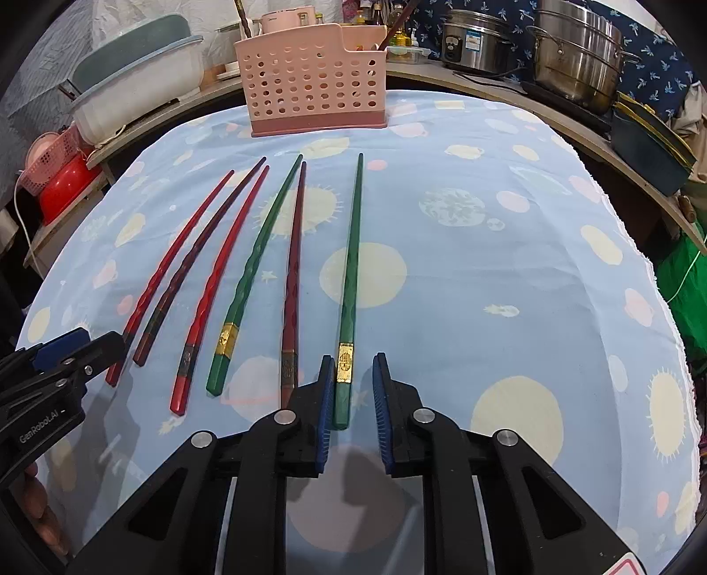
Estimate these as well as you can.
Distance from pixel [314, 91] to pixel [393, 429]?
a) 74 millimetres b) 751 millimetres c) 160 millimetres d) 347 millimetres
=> d
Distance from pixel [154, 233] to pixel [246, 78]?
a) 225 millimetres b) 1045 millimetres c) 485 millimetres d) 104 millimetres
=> a
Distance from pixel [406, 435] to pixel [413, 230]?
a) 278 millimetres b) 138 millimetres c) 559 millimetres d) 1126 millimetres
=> b
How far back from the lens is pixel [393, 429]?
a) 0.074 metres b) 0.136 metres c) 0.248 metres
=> a
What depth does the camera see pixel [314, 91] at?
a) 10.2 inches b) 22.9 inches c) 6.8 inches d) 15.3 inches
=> a
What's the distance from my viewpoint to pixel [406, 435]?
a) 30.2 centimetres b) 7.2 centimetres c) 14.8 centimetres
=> b
